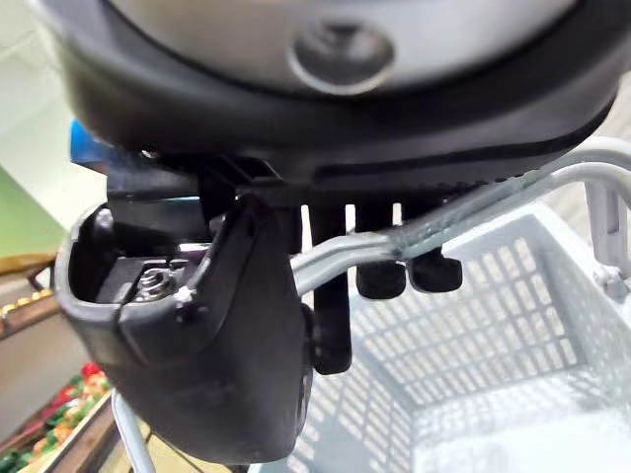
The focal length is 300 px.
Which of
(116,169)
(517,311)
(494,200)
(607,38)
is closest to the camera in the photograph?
(607,38)

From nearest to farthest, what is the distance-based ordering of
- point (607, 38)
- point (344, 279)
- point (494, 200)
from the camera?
point (607, 38) → point (494, 200) → point (344, 279)

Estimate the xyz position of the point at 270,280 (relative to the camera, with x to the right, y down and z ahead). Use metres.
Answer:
(-0.011, 0.010, 0.069)

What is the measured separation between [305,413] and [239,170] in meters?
0.09

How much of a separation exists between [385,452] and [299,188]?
33.2 cm

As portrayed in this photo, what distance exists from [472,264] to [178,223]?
0.955 feet

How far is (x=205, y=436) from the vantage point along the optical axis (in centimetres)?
6.4

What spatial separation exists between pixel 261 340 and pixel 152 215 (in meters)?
0.03

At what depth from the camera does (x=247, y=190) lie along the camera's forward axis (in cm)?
7.7

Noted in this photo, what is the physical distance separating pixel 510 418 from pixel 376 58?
39.4cm

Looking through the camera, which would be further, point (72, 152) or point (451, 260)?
point (451, 260)

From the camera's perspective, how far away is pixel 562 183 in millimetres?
95

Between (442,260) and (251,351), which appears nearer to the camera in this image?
(251,351)

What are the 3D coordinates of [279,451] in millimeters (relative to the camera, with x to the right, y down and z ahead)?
(-10, 59, 81)

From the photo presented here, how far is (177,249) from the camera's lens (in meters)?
0.06

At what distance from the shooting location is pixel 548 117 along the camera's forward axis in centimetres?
4.8

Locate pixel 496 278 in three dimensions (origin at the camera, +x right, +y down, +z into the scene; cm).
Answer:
(17.4, 4.1, 28.4)

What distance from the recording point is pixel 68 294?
0.05 meters

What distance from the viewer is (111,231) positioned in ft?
0.21

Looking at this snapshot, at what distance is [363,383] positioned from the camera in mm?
328

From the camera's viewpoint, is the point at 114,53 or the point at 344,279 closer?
the point at 114,53

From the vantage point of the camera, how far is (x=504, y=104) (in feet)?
0.15

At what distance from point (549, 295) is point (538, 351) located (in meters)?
0.07
